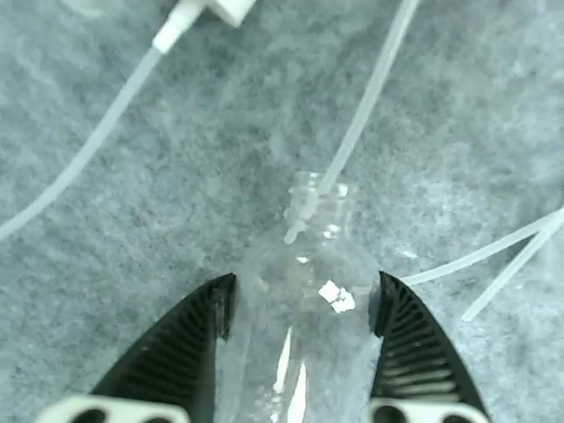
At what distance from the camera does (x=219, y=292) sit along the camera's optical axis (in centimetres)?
11.3

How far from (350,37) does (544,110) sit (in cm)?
6.4

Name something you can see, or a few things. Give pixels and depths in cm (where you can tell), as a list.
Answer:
- clear bottle (311,226)
- thin tube (367,98): 11.9 cm

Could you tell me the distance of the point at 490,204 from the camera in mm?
129

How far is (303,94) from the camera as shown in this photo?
0.388 feet

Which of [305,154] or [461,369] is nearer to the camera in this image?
[461,369]

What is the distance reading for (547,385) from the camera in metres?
0.15

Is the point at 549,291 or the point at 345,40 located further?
the point at 549,291

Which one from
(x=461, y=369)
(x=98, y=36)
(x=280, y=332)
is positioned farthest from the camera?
(x=280, y=332)

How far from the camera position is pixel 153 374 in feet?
0.27

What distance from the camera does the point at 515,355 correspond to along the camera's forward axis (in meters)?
0.14

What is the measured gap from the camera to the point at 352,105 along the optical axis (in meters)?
0.12

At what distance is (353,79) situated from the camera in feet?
0.39

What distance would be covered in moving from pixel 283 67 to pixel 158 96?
0.04 meters

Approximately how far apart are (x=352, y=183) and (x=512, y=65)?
0.191ft

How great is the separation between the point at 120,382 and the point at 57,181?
0.07 meters

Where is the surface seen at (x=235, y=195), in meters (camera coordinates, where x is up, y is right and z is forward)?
(0.005, -0.018, 0.126)

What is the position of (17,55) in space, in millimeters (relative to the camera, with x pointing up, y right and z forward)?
(45, -78, 113)
